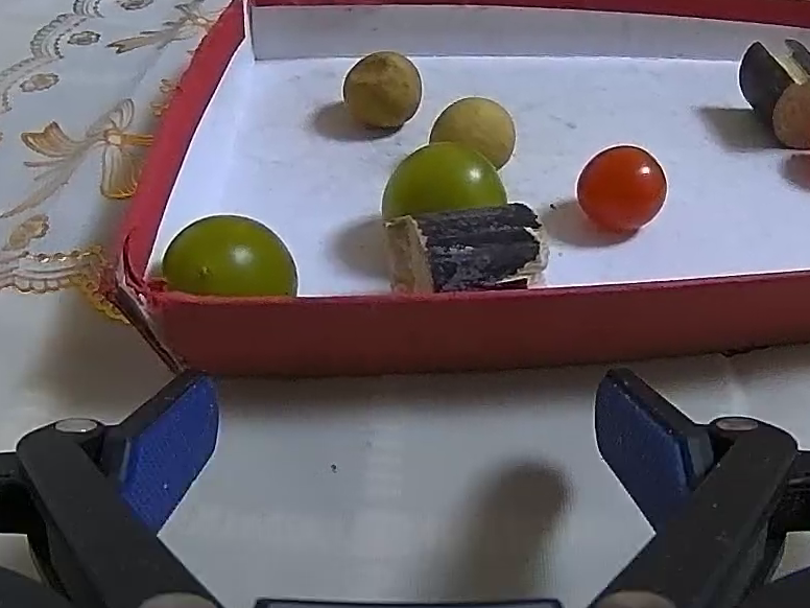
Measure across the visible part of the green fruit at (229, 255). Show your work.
True size ≈ 3.1 cm
Opposite edges: (164, 255), (290, 255)
Size in the image = 290 − 164 = 126 px
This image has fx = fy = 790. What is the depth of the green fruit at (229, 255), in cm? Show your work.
Distance = focal length × true size ÷ size in the image = 790 × 3.1 ÷ 126 = 19.4 cm
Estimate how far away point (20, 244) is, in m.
0.230
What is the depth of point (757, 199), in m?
0.258
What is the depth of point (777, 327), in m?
0.189
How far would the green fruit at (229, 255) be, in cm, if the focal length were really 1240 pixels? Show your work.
Distance = focal length × true size ÷ size in the image = 1240 × 3.1 ÷ 126 = 30.5 cm
